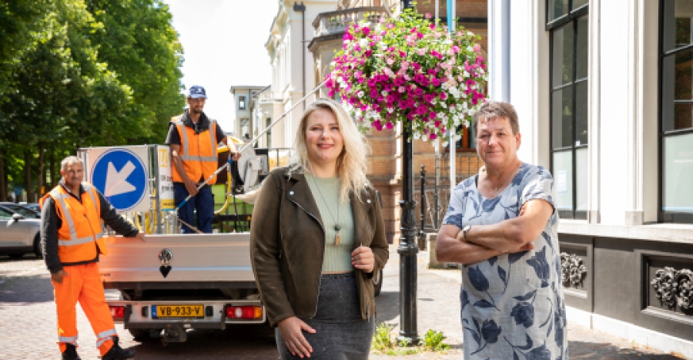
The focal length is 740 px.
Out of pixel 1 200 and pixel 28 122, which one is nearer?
pixel 28 122

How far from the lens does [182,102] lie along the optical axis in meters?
46.3

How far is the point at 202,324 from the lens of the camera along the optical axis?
7324mm

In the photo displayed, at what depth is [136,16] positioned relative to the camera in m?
35.1

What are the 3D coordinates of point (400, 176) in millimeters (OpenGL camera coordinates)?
(1597, 115, -22109)

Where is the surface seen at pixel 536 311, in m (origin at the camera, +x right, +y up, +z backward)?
(0.84, -0.58, -3.29)

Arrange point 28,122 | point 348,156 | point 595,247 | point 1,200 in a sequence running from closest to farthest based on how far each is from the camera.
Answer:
point 348,156, point 595,247, point 28,122, point 1,200

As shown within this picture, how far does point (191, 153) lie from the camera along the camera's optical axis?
7.72 metres

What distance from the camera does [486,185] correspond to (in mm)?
3561

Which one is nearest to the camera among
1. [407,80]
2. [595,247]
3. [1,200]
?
[407,80]

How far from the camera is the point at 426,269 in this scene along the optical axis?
51.6 ft

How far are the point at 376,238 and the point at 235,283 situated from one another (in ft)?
13.5

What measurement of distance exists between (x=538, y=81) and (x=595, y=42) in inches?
58.0

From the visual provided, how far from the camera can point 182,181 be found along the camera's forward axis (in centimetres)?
774

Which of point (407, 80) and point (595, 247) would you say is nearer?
point (407, 80)

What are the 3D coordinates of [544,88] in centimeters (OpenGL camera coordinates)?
(266, 124, -999)

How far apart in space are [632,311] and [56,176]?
1698 inches

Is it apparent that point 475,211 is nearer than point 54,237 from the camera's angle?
Yes

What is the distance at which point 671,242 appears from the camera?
709 cm

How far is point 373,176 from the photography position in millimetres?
24062

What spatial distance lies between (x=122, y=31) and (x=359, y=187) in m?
32.4

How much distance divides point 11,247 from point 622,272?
17.9m

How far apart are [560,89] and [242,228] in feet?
14.9
